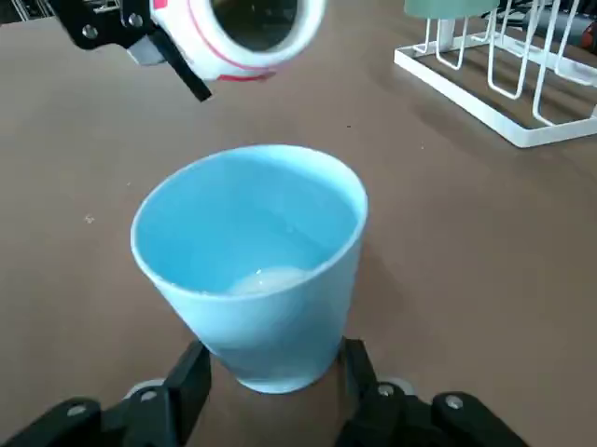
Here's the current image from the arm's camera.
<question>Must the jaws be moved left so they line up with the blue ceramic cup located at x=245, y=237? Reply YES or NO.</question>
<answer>YES.</answer>
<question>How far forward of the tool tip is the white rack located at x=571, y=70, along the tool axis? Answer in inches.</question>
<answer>Roughly 8.5 in.</answer>
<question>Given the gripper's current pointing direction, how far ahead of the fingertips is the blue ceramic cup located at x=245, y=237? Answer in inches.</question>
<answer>Roughly 0.4 in.</answer>
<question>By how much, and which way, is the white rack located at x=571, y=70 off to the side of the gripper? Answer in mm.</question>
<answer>271 mm right.</answer>
